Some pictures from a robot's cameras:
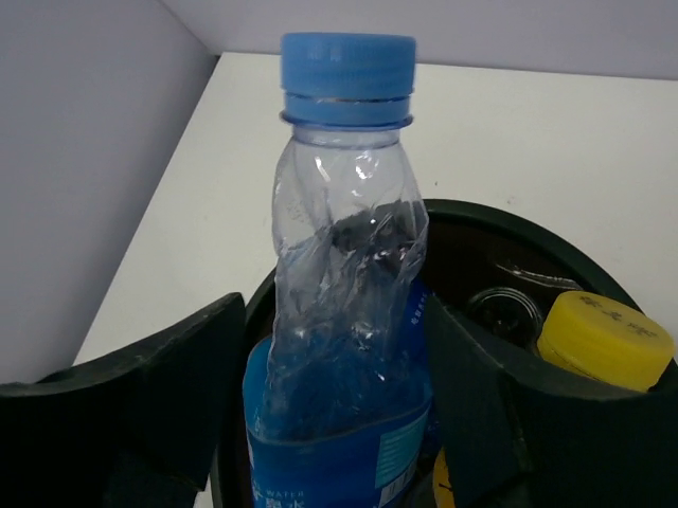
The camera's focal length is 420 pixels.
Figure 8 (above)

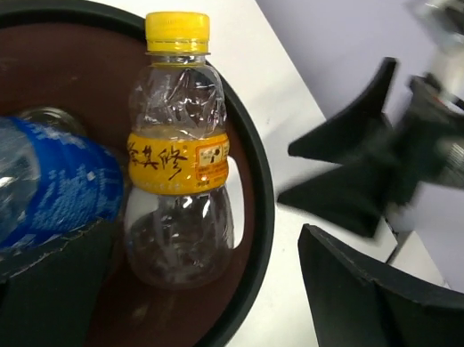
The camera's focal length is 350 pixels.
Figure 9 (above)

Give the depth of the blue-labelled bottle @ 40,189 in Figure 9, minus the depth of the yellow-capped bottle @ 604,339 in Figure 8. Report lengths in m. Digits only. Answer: 0.039
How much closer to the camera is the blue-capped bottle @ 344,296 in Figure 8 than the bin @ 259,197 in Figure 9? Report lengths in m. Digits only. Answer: 0.081
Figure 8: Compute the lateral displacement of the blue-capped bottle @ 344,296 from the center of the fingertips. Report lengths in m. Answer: right 0.005
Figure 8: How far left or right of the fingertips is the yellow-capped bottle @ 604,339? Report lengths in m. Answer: right 0.075
